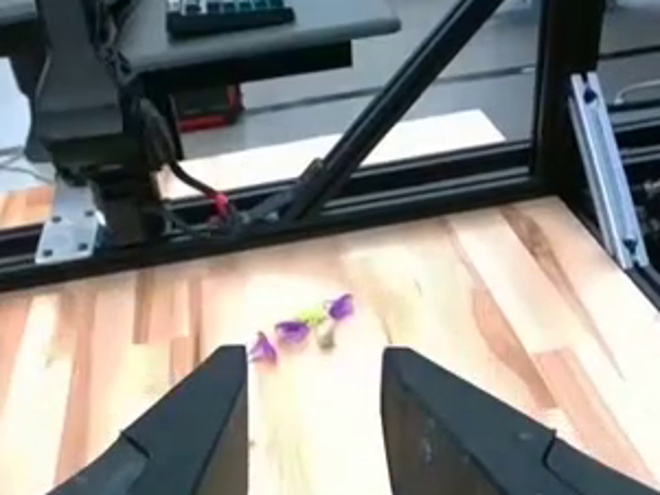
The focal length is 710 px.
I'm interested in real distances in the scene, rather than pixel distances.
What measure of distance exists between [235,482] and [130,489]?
0.02 metres

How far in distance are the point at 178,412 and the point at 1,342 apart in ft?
1.66

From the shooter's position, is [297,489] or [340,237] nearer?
[297,489]

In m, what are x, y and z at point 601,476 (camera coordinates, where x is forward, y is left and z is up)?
(0.070, -0.025, -0.022)

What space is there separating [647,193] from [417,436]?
0.61m

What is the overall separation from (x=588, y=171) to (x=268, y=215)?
251 millimetres

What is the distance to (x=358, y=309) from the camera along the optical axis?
52.4 cm

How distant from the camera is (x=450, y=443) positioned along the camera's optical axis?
0.256ft

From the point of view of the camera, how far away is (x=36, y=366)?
497mm

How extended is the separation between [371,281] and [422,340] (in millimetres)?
74

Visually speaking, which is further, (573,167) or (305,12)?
(305,12)

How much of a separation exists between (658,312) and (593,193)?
0.11 meters

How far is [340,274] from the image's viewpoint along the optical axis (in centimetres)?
55.7

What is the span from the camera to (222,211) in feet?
1.97

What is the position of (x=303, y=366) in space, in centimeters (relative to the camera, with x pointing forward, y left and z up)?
(47.8, 1.9, -8.0)

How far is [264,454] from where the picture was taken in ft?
1.38

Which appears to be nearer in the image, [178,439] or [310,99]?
[178,439]

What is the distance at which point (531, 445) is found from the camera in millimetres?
75

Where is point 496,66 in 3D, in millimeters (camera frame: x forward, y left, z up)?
(2831, -633, 698)

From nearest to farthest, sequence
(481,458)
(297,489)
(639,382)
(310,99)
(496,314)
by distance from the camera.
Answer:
(481,458)
(297,489)
(639,382)
(496,314)
(310,99)

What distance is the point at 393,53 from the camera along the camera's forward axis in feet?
9.81

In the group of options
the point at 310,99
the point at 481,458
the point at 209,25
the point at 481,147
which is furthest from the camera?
the point at 310,99

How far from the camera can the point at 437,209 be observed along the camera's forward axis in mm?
610
